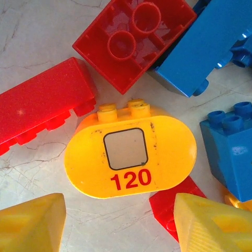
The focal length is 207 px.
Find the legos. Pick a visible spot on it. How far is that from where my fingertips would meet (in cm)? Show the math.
Where the fingertips would meet: pixel (119, 204), depth ≈ 9.3 cm
Legos: pixel (132, 152), depth ≈ 9.6 cm
Ahead = object depth - fingertip depth = 9.6 - 9.3 = 0.3 cm
Right of the fingertips ≈ 0.6 cm
Down from the fingertips ≈ -2.3 cm
Straight-line distance = √(ahead² + right² + down²) = √(0.3² + 0.6² + (-2.3)²) = 2.4 cm
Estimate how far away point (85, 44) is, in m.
0.092
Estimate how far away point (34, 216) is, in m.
0.069
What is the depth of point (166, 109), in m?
0.124
